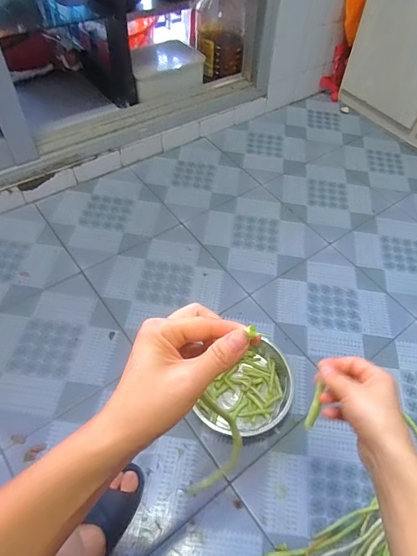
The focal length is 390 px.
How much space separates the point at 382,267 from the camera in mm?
1005

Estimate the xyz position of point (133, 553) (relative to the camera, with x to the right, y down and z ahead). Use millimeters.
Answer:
(-119, 443, 637)

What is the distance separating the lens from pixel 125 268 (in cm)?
98.1

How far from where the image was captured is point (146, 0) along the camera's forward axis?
1.36 metres

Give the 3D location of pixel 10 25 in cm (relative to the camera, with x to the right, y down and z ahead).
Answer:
(-55.6, -71.5, 113.6)

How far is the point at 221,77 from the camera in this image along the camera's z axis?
129.8 centimetres

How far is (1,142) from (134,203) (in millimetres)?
339

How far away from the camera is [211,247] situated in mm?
1023

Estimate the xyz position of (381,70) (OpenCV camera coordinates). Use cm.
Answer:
(58.4, -70.1, 127.6)

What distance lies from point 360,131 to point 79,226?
1000 millimetres

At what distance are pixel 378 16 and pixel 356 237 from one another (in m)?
0.75

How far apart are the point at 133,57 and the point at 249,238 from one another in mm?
831

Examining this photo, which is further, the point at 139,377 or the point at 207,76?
the point at 207,76

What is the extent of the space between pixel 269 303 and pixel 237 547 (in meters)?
0.49

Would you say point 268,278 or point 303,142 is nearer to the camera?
point 268,278

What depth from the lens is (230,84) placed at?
1.30m

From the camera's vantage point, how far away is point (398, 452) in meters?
0.31

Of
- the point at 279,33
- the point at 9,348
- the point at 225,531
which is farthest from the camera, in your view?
the point at 279,33

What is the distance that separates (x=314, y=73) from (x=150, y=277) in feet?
3.35

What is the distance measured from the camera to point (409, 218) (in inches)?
43.63

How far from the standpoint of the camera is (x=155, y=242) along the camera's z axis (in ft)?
3.33

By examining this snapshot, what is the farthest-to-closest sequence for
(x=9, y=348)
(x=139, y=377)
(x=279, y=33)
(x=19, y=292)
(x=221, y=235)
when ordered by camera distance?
(x=279, y=33)
(x=221, y=235)
(x=19, y=292)
(x=9, y=348)
(x=139, y=377)

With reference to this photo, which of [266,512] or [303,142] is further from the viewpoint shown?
[303,142]
